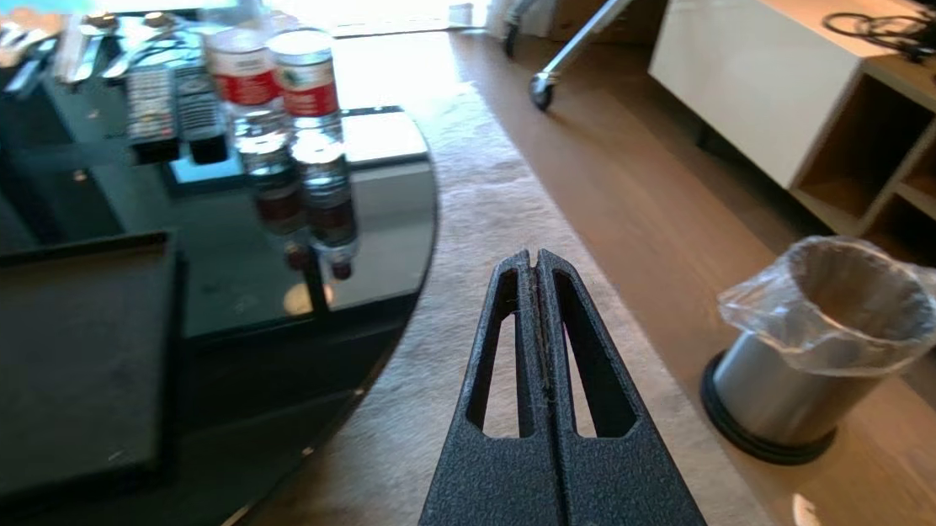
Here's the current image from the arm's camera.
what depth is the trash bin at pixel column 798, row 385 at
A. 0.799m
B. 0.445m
A
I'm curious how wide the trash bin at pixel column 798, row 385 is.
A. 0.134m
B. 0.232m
B
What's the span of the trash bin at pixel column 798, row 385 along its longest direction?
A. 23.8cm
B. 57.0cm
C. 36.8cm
C
